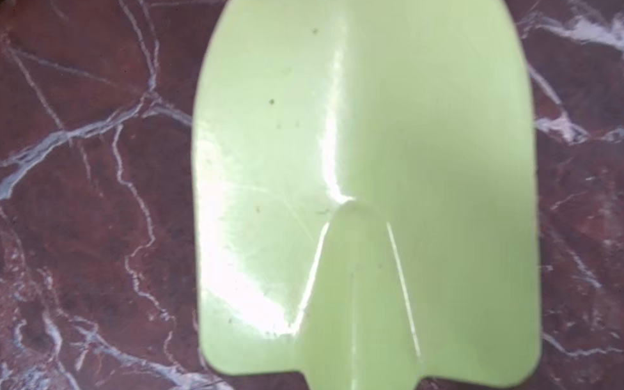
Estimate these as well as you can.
**I want to know how far the green shovel located at <367, 153> is from the point at <484, 95>.**
26 millimeters.

**Tell me the distance from the camera to the point at <484, 95>.
(A) 85 millimeters
(B) 155 millimeters
(C) 283 millimeters**
A

**From where this photo was taken, how far away is the green shovel located at <367, 153>?
(A) 57 millimeters
(B) 87 millimeters**
B

**Distance from camera: which is greater, the point at <231, 373> or the point at <105, 314>?
(A) the point at <231, 373>
(B) the point at <105, 314>**
B

**Can you tell me which is farther away, the point at <9, 85> or the point at <352, 82>?
(A) the point at <9, 85>
(B) the point at <352, 82>**
A

